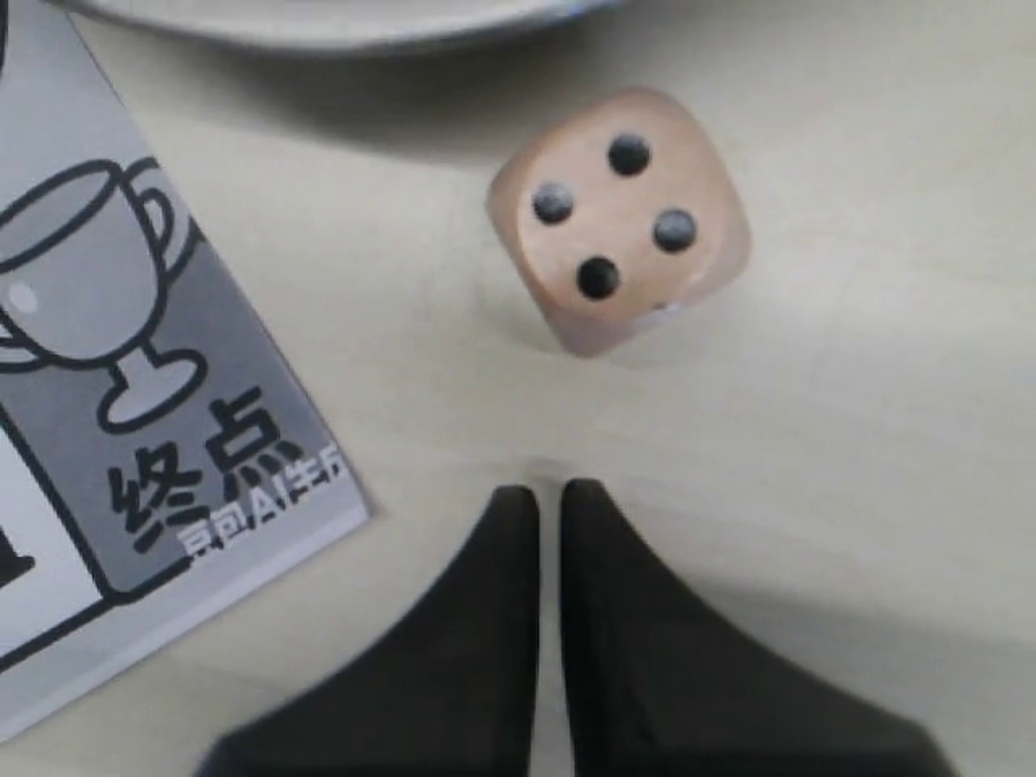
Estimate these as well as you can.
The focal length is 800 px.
Answer true or false: the die at <624, 217> is to the right of the cup drawing.
True.
Suppose the gripper picks items starting from the bottom of the frame and working up. Which of the die at <624, 217> or the cup drawing does it pick second?
The die.
Which half of the picture (left or right) would you mask so that the cup drawing stays visible?
Right.
